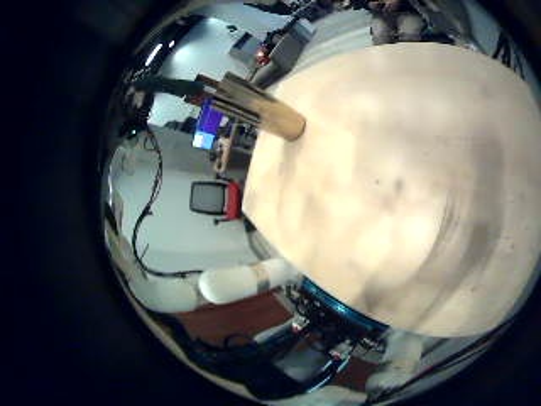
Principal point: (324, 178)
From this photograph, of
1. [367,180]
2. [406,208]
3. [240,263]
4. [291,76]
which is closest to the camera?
[406,208]

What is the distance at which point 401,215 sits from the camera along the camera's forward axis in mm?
207

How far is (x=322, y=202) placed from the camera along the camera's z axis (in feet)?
1.036

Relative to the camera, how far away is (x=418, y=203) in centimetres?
19.3

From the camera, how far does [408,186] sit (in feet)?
0.684

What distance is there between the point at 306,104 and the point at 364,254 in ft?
1.626

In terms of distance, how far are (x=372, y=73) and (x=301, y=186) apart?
0.392 meters

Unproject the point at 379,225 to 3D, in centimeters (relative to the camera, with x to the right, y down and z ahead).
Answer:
(10.8, 9.3, 22.8)

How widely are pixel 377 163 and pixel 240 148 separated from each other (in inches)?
96.32

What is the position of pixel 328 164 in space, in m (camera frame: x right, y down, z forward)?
(0.011, -0.035, 0.323)

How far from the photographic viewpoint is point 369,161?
26.1 cm

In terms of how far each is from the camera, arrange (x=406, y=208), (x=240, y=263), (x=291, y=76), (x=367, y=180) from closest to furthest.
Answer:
(x=406, y=208), (x=367, y=180), (x=291, y=76), (x=240, y=263)

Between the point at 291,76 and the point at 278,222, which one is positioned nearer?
the point at 278,222

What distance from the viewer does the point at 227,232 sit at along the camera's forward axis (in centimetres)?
157.1

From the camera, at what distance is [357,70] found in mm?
313

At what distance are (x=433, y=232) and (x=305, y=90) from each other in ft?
1.965

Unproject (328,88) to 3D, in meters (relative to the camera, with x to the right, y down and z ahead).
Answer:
(0.014, -0.302, 0.372)

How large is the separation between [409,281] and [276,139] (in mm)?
612

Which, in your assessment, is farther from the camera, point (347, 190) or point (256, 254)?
point (256, 254)

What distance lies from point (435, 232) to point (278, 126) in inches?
17.50

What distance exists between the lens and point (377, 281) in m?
0.202

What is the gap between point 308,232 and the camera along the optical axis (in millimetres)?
326

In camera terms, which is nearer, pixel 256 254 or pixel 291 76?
pixel 291 76
